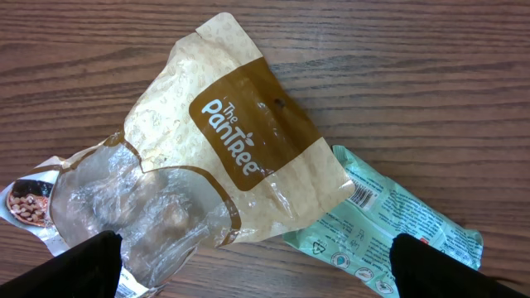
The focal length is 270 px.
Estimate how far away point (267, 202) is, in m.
0.171
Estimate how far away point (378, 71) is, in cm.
18.7
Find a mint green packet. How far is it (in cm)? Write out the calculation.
Pixel: (389, 223)
Edges: (364, 282), (413, 195)
Size in pixels = √((413 - 364)² + (282 - 195)²) = 100 px
Physical size ≈ 7.0 cm
Depth = focal length · physical size / size in pixels = 270 · 7.0 / 100 = 18.9 cm
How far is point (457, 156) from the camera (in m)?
0.191
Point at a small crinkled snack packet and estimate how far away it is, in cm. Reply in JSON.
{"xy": [30, 203], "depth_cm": 19.6}
